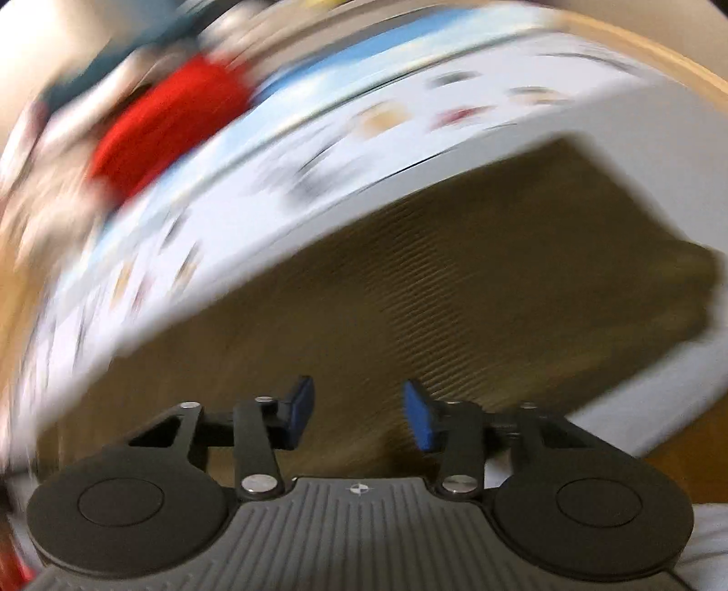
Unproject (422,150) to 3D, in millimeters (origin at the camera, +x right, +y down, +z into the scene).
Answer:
(81, -204, 410)

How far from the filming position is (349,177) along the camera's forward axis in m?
0.438

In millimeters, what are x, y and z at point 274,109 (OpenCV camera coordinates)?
(-216, -489, 733)

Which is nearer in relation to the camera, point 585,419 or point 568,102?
point 585,419

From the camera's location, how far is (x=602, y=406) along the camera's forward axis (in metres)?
0.174

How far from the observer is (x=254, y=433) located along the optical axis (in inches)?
3.01

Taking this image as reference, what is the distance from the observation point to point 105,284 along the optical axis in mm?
633

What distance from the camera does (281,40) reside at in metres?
1.036

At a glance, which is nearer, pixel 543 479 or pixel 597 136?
pixel 543 479

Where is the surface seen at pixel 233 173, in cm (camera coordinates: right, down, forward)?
(-25.7, -26.6, 61.8)

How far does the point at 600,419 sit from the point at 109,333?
2.301 ft

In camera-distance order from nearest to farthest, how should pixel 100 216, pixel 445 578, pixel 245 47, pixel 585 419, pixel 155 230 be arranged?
pixel 445 578 < pixel 585 419 < pixel 155 230 < pixel 100 216 < pixel 245 47

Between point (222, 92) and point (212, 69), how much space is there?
11.8 cm

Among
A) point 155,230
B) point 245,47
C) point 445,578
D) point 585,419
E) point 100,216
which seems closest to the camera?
point 445,578

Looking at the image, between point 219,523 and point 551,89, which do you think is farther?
point 551,89

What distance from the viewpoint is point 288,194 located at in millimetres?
477

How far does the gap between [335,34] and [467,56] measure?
0.831 meters

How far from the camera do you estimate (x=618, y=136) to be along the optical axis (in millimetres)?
293

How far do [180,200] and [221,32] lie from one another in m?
0.960

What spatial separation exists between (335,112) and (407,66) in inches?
8.12

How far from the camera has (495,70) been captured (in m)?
0.478

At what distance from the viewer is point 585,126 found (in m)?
0.323

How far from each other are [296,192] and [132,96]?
0.824 m
